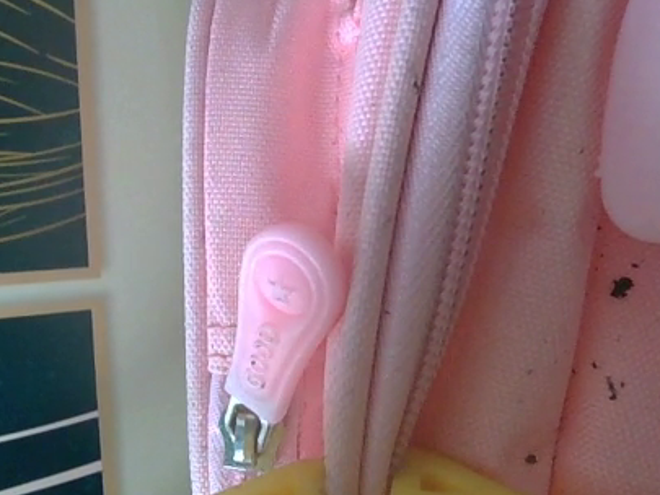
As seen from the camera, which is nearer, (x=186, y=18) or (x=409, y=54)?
(x=409, y=54)

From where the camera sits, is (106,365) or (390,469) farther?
(106,365)

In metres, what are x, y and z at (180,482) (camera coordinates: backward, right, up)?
(-0.689, -0.160, -0.252)

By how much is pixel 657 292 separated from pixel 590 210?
18 mm

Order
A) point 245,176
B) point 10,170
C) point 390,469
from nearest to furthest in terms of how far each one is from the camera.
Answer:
point 390,469 < point 245,176 < point 10,170

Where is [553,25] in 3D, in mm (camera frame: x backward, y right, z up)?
(-96, 34, 33)

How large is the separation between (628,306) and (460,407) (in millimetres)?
32

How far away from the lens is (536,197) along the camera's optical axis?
0.330 ft

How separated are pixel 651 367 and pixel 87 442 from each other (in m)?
0.645

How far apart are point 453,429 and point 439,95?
53 mm

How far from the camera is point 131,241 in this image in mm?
650

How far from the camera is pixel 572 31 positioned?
95mm

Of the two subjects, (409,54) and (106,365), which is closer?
(409,54)

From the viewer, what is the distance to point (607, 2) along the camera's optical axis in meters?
0.094

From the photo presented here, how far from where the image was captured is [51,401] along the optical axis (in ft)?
2.071

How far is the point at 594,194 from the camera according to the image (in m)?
0.100

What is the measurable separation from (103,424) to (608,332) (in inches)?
24.96

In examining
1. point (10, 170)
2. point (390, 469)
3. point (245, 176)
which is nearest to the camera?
point (390, 469)

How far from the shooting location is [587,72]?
0.315 feet

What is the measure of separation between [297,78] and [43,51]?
0.587 meters

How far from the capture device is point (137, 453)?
0.669 metres

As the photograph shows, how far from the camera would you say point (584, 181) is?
0.326ft

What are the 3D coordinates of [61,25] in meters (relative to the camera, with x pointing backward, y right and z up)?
(-0.618, -0.257, 0.213)
